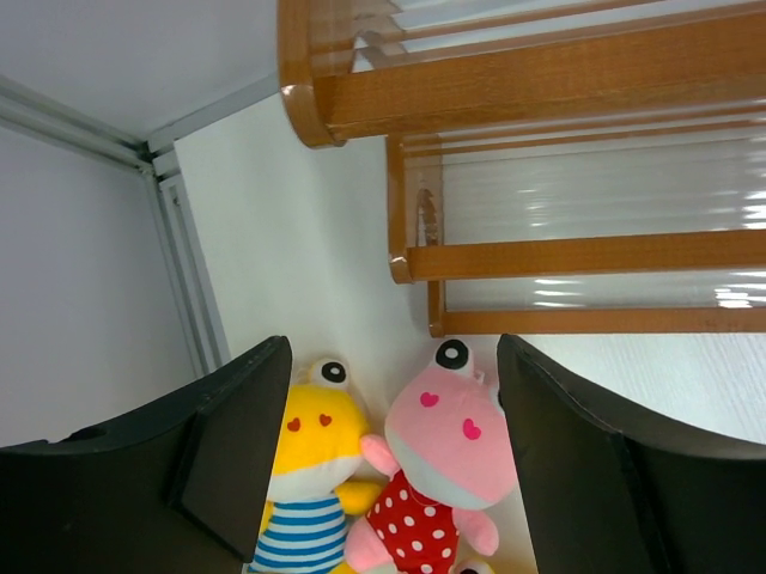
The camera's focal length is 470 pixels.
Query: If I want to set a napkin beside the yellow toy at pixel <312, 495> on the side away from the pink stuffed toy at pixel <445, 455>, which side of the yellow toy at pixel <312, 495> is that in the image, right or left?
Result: left
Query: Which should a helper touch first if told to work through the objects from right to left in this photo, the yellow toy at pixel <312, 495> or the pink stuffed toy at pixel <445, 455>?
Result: the pink stuffed toy
